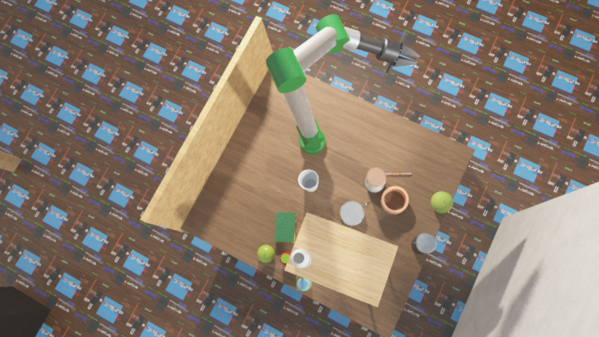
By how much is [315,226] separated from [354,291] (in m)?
0.22

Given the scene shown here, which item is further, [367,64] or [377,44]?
[367,64]

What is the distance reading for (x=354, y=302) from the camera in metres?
1.61

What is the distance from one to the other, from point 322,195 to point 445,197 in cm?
42.4

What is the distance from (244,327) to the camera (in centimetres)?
240.4

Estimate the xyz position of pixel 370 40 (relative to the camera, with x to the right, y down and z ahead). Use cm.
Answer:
(20.2, -36.0, 133.3)

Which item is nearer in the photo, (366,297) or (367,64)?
(366,297)

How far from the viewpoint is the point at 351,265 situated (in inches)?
54.28

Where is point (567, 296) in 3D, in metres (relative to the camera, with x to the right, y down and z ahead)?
(0.751, 0.359, 1.321)

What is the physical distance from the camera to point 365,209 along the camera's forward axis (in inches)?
65.94

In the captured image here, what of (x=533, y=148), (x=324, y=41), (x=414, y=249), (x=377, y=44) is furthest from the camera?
(x=533, y=148)

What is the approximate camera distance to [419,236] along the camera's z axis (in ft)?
4.98

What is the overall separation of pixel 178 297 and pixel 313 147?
126.0 centimetres

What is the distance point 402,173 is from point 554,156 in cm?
121.6

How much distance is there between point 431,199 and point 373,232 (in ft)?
0.76

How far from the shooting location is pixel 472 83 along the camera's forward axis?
2.56 meters

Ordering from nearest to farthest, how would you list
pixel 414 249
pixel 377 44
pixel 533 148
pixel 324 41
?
pixel 324 41, pixel 377 44, pixel 414 249, pixel 533 148

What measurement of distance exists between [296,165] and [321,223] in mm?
371

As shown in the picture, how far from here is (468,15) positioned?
8.680ft

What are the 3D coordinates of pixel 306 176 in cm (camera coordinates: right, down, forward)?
(2.5, 3.0, 167.9)

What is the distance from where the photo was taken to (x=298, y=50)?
1148mm

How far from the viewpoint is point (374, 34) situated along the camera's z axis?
2.68m
